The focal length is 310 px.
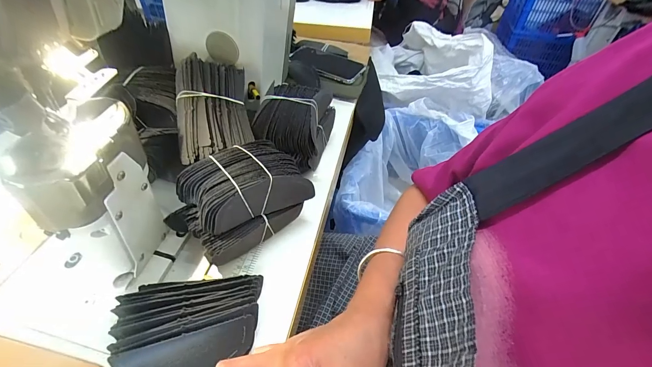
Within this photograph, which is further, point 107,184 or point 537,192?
point 107,184

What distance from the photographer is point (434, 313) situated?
0.20 meters

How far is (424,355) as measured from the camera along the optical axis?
0.19 meters

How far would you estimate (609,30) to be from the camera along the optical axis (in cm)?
165.2

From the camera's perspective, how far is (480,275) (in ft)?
0.63

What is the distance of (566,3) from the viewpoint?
182.7 cm

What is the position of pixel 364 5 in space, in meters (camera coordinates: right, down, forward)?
(0.141, -0.648, 1.114)

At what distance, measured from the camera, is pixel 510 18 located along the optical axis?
1905 millimetres

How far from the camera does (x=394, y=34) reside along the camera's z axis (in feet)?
4.47

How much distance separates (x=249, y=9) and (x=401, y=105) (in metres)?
0.59

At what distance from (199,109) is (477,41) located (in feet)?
2.79

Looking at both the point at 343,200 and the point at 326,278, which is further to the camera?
the point at 343,200

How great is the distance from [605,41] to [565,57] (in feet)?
0.80

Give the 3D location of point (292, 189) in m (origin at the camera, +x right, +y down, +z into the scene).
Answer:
(-0.038, 0.007, 0.347)

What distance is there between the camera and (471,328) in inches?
6.61

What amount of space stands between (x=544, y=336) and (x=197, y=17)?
19.41 inches

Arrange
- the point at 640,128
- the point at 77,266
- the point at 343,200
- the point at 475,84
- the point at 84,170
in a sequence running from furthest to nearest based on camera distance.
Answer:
1. the point at 475,84
2. the point at 343,200
3. the point at 77,266
4. the point at 84,170
5. the point at 640,128

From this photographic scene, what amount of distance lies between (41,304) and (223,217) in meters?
0.20

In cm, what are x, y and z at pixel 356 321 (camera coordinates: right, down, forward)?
(2.5, 11.1, 24.7)

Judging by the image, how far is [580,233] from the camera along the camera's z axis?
168mm

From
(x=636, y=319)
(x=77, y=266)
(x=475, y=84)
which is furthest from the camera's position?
(x=475, y=84)

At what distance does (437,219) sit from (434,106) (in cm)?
72.6

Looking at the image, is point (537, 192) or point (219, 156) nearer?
point (537, 192)
